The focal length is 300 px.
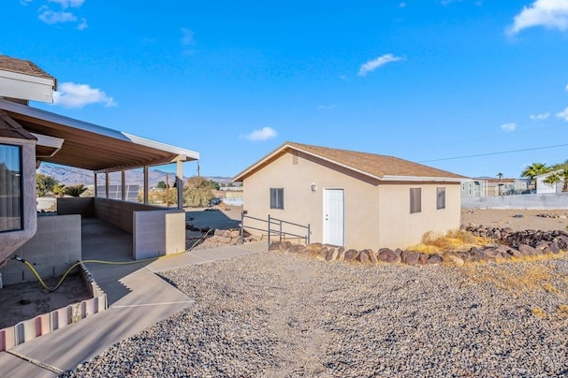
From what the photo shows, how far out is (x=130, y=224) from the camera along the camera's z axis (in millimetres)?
11714

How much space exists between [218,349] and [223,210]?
75.1ft

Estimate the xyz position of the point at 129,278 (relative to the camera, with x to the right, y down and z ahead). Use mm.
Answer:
(-3168, 1838, 6183)

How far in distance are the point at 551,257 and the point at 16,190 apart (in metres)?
12.0

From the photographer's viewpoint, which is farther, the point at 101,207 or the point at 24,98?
the point at 101,207

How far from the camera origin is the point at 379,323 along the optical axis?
4345mm

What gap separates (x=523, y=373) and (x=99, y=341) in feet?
15.5

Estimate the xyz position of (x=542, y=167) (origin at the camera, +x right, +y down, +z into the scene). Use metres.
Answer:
(28.49, -2.31, 33.06)

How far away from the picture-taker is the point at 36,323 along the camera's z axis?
3617mm

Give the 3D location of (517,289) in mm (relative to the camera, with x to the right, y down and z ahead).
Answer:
(4378, 1891, 5611)

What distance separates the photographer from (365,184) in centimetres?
925

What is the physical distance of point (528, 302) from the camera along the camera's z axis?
4.98m

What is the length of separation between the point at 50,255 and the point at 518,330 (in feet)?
28.4

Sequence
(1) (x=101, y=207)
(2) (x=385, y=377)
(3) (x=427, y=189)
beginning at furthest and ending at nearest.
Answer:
(1) (x=101, y=207)
(3) (x=427, y=189)
(2) (x=385, y=377)

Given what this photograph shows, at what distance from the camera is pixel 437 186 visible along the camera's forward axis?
1215cm

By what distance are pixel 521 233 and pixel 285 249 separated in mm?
9716

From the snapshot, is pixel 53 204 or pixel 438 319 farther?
pixel 53 204

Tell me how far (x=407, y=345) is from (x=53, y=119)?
728cm

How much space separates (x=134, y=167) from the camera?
1179 centimetres

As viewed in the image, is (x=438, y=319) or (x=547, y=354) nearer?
(x=547, y=354)

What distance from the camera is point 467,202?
29254mm

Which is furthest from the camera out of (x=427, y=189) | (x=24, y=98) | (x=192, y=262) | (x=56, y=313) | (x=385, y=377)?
(x=427, y=189)

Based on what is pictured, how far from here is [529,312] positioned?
460 centimetres
